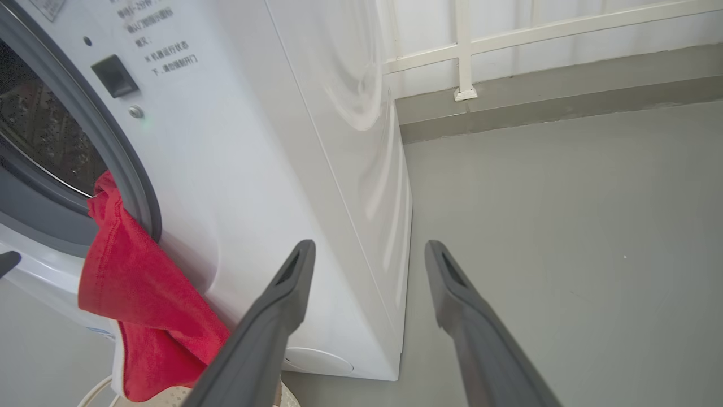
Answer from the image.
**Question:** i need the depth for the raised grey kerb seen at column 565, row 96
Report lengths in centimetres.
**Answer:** Somewhere near 81.5 centimetres.

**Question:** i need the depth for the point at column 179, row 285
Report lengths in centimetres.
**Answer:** Somewhere near 28.6 centimetres.

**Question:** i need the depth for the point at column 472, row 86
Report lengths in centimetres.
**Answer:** Somewhere near 105.2 centimetres.

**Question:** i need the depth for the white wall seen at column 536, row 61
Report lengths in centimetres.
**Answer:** Somewhere near 97.5 centimetres.

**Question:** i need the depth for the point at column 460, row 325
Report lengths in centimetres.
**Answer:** Somewhere near 7.5 centimetres.

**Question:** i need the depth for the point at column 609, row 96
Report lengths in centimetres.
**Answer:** Somewhere near 78.4 centimetres.

